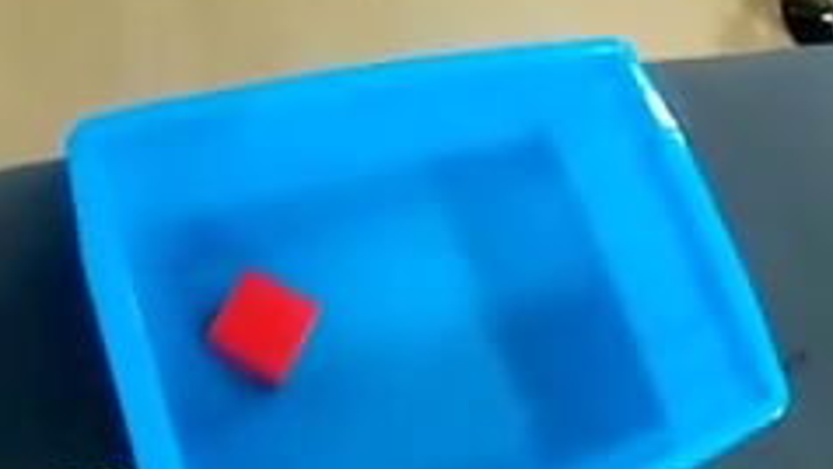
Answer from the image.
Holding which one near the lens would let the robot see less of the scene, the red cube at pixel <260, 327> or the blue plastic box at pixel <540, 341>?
the blue plastic box
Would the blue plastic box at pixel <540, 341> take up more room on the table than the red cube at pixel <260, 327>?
yes
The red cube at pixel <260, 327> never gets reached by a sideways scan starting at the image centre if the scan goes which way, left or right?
right
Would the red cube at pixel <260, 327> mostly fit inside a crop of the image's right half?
no
